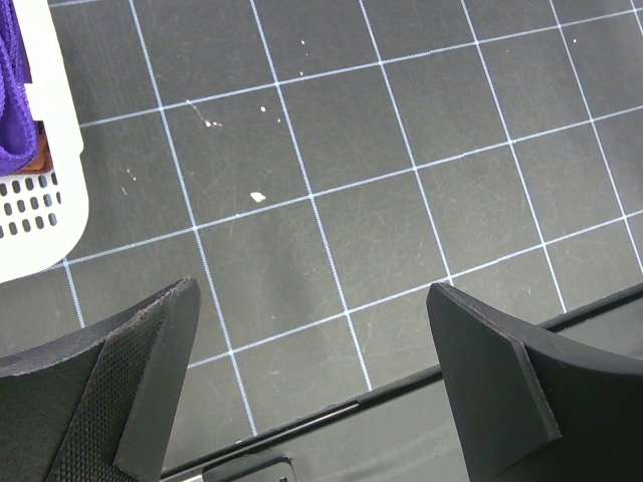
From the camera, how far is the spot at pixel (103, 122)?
About 32.8 centimeters
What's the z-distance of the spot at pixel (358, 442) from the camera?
About 33.4 centimeters
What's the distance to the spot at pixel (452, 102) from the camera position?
About 38.8 centimeters
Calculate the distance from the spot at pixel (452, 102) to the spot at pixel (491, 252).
About 15.2 centimeters
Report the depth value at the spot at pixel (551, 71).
About 41.2 centimeters
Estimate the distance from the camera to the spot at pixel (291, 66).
About 36.2 centimeters
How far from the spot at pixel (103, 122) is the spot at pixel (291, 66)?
About 17.0 centimeters
